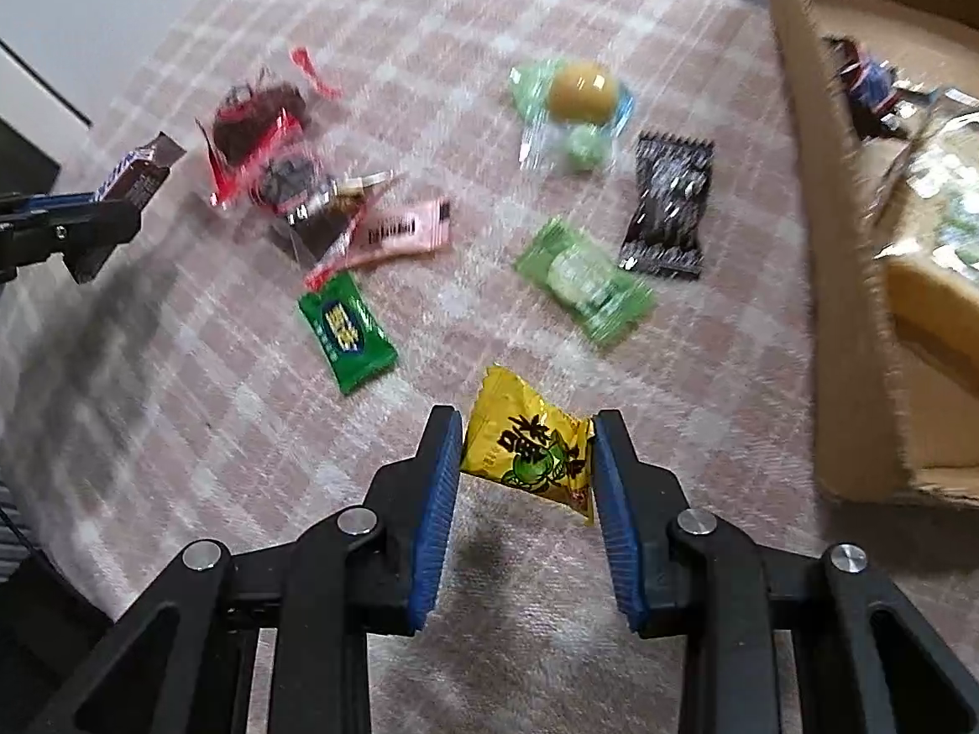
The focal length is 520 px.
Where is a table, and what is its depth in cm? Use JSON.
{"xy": [264, 517], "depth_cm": 16.1}
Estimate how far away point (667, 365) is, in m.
0.160
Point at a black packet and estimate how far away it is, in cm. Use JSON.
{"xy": [668, 206], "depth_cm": 16.9}
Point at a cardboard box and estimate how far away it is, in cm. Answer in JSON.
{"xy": [829, 181], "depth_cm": 13.1}
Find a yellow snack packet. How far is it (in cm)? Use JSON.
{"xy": [530, 447], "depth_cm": 11.7}
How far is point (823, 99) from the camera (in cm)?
12.6
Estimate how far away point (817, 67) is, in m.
0.126
